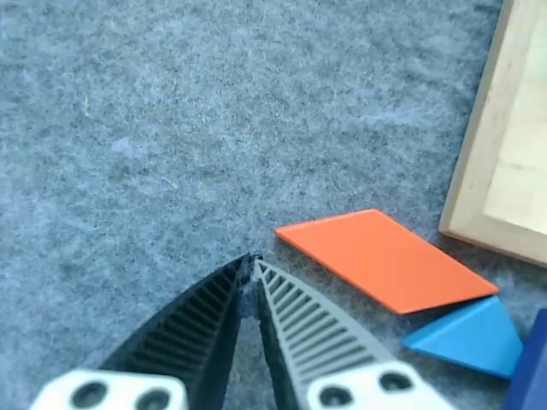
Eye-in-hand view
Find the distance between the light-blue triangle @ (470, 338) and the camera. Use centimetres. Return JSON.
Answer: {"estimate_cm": 12.2}
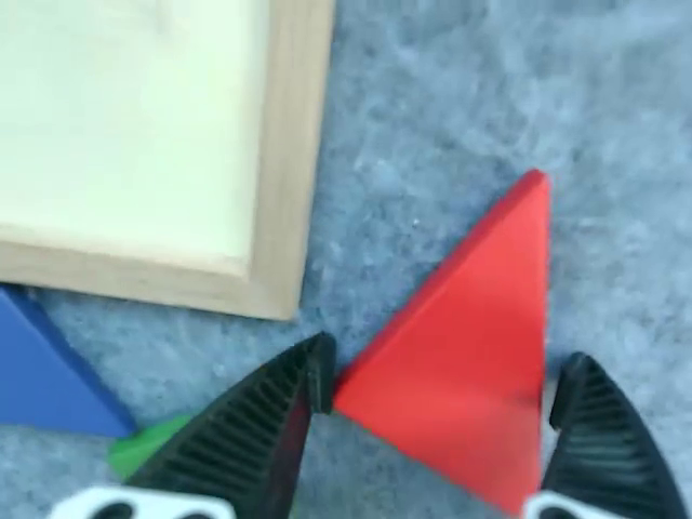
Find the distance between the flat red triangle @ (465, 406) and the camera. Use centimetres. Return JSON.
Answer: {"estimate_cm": 10.7}
